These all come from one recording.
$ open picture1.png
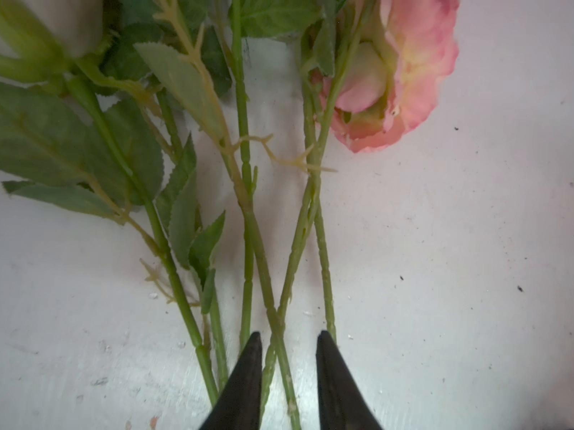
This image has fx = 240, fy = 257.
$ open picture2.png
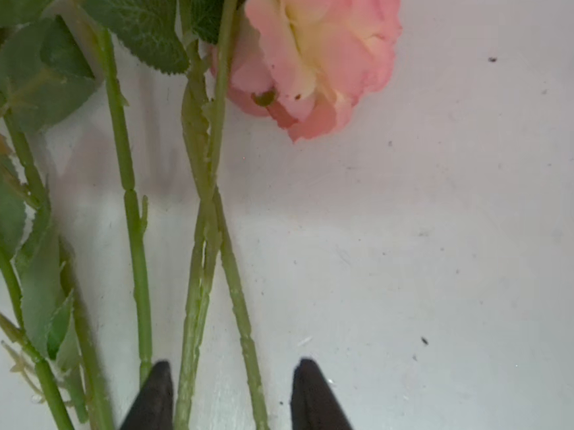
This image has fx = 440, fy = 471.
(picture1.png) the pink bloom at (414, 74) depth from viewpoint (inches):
3.8
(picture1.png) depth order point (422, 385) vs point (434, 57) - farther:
point (422, 385)
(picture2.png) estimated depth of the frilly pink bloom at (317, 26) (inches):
4.3
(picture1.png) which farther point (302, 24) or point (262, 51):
point (262, 51)
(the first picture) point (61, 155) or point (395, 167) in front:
point (61, 155)
